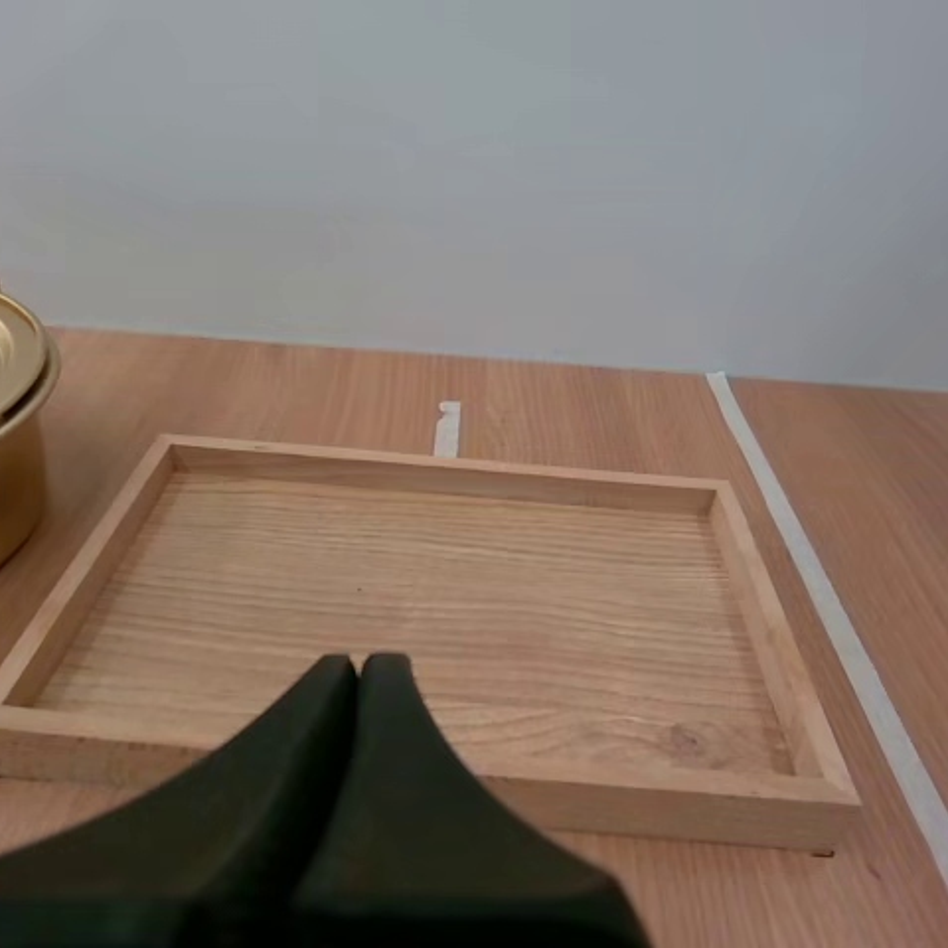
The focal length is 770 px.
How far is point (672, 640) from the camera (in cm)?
28.6
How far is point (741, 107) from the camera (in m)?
0.388
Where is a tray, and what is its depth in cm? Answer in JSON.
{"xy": [587, 621], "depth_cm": 29.2}
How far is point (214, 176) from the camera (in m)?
0.425
